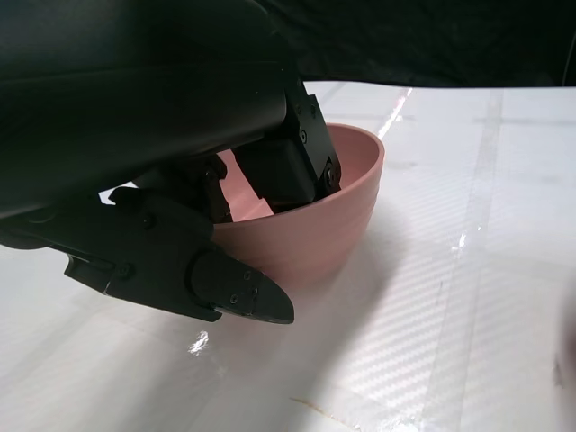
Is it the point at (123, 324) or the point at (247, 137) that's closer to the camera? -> The point at (247, 137)
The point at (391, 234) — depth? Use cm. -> 20.7 centimeters
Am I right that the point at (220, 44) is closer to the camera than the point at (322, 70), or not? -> Yes
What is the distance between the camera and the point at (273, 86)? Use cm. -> 8.5 centimeters
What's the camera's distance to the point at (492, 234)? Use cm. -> 19.6 centimeters
